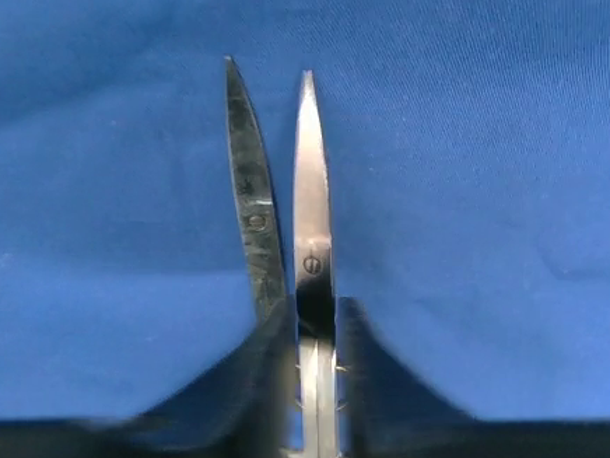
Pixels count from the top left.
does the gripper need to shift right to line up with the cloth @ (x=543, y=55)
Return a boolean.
true
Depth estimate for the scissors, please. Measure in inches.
6.5 inches
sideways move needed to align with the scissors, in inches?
0.6 inches left
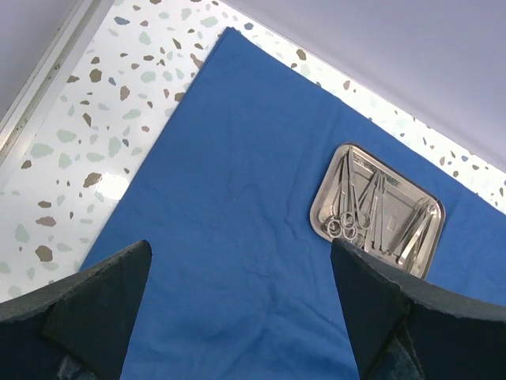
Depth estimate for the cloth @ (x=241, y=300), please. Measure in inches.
16.6 inches
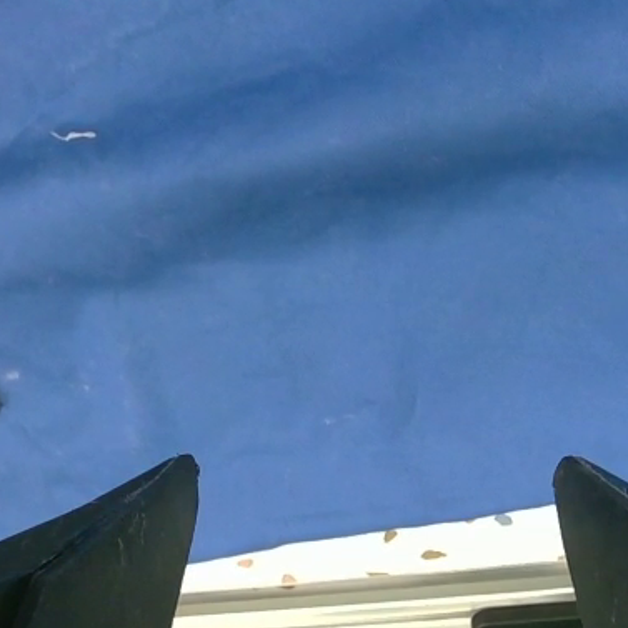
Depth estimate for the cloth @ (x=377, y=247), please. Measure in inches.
9.3 inches
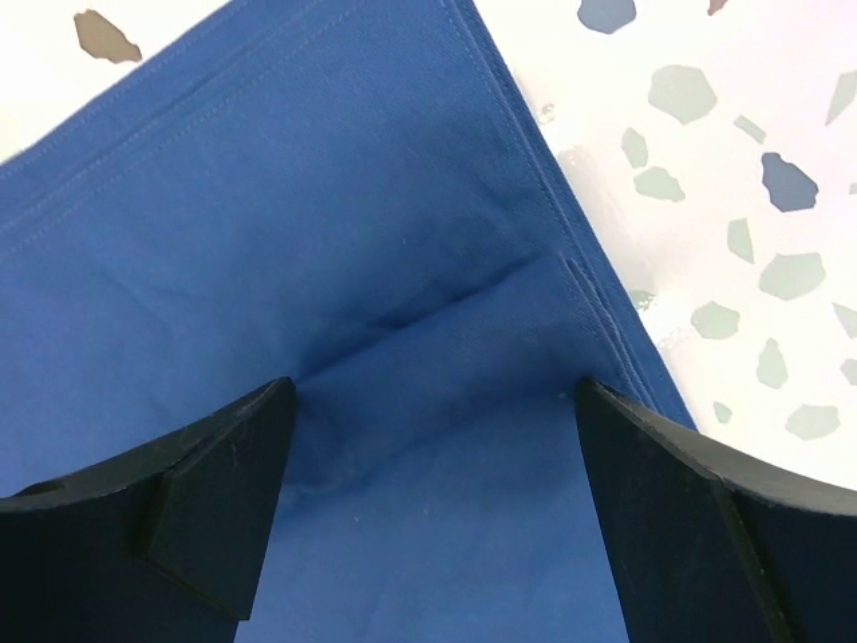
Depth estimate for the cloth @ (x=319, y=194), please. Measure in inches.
6.0 inches
